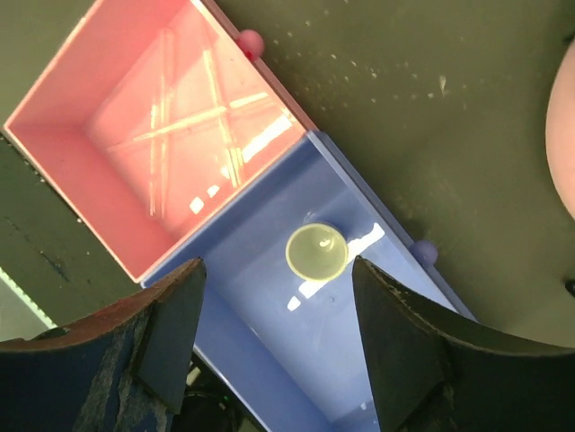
Operator: Compute the distance between the fingertips and the pink bin at (148, 121).
A) 10.1 centimetres
B) 21.7 centimetres
C) 4.7 centimetres
Robot: B
